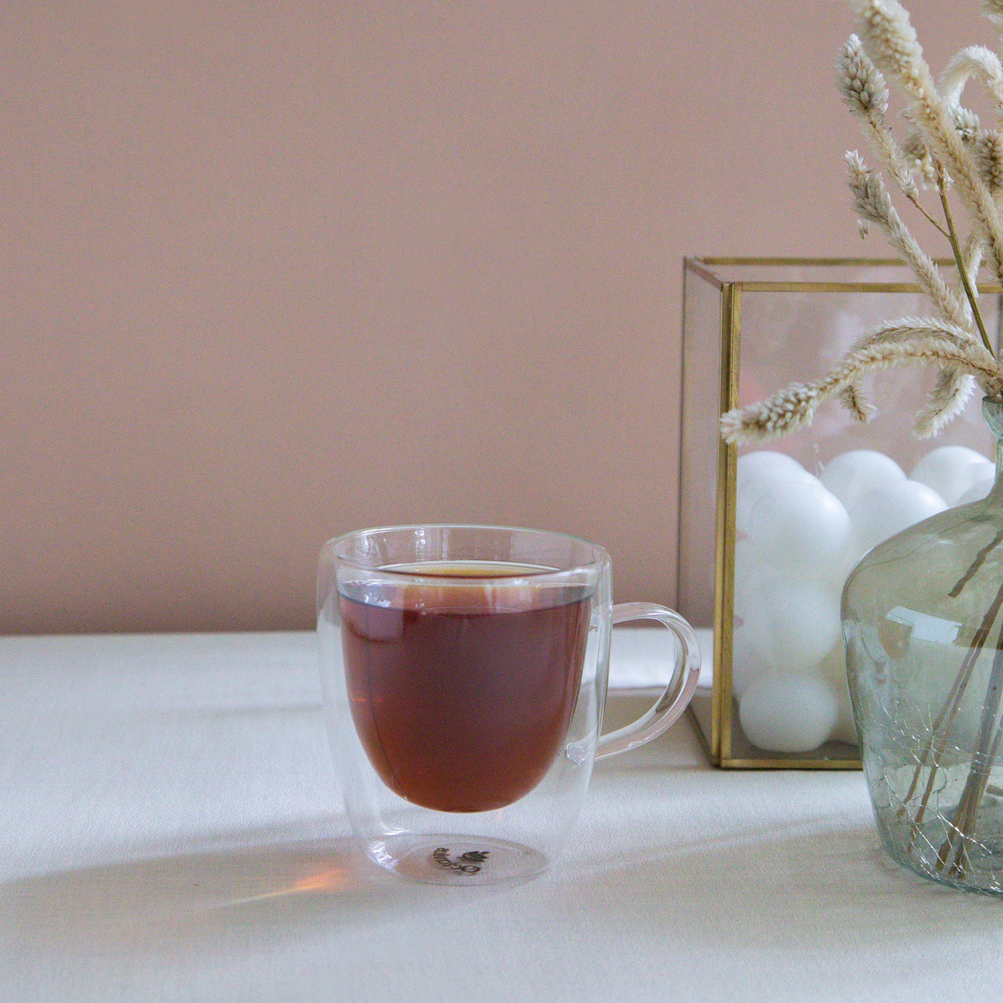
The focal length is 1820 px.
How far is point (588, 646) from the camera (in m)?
0.531
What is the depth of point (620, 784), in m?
0.589
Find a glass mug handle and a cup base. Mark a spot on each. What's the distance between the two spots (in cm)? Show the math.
Glass mug handle: at (674, 687), depth ≈ 54.9 cm
Cup base: at (457, 858), depth ≈ 52.5 cm
Difference in the image plane ≈ 8.0 cm
Depth difference = 54.9 - 52.5 = 2.4 cm
Distance = √(difference in the image plane² + depth difference²) = √(8.0² + 2.4²) = 8.4 cm
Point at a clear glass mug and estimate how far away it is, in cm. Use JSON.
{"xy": [473, 691], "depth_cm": 50.8}
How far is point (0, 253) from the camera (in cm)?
76.1
